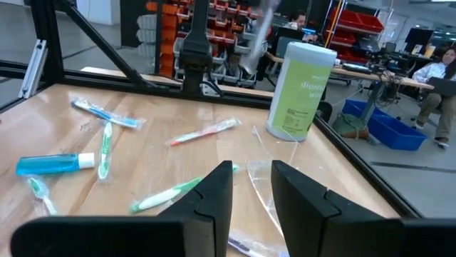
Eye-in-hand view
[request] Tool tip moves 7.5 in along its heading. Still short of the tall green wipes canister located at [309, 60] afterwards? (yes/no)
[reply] Yes
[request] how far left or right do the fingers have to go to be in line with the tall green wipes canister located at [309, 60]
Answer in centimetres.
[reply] Right 15.2 cm
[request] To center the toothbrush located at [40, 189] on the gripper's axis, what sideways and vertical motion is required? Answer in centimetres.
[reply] Left 25.2 cm / down 11.7 cm
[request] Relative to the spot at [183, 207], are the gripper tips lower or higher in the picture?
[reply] Higher
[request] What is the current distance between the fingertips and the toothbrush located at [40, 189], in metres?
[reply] 0.315 m
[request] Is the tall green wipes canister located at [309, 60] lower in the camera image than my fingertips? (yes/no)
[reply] No
